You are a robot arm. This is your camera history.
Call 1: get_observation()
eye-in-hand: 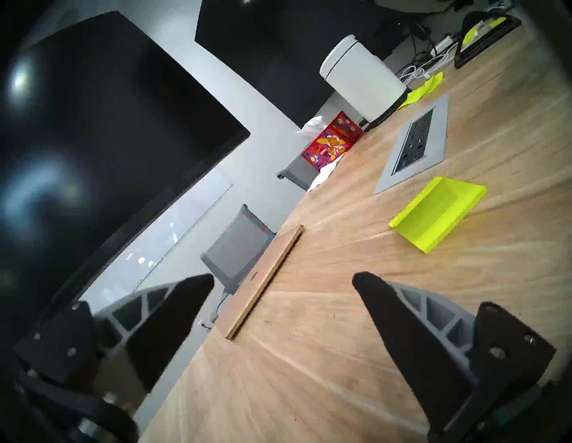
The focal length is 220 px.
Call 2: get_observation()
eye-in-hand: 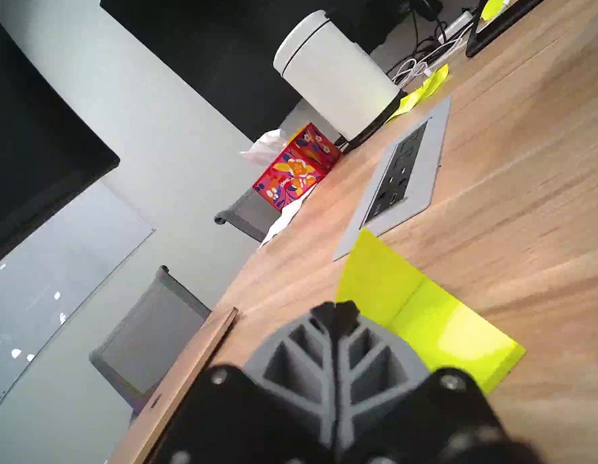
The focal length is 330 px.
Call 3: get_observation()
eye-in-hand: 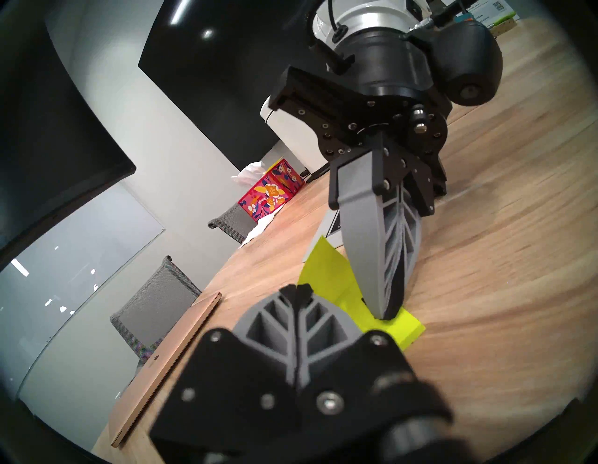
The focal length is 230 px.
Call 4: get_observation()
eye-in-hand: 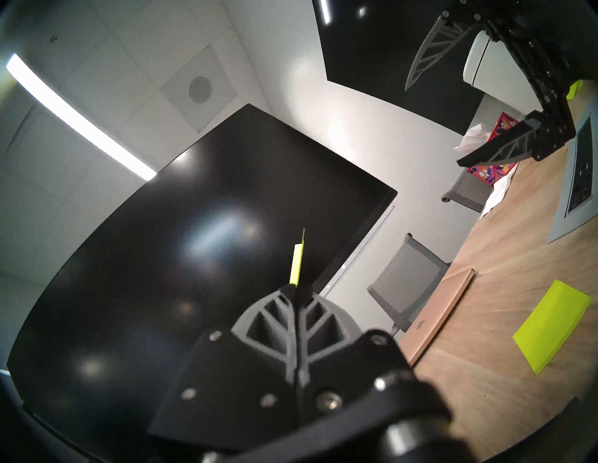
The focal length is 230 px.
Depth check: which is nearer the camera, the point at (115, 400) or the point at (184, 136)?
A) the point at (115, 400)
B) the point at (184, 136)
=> A)
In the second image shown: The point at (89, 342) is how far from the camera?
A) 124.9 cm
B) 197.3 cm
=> B)
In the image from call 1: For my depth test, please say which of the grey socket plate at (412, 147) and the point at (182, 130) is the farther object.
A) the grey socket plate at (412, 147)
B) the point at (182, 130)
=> A)
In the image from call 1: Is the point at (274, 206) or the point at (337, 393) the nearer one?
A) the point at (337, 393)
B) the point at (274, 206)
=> A)
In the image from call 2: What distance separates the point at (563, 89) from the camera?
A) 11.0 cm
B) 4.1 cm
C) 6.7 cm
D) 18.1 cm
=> D)
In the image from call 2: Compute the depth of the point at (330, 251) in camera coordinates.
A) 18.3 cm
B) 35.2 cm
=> B)
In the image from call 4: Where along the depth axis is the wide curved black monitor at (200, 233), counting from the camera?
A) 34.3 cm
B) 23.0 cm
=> A)
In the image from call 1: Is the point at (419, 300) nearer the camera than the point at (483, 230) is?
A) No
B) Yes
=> B)
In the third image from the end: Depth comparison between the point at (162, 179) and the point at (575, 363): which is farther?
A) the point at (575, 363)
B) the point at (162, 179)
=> B)
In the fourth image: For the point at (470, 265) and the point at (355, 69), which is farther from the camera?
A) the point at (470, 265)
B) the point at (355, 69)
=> B)
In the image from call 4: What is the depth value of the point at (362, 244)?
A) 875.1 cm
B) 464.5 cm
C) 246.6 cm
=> C)
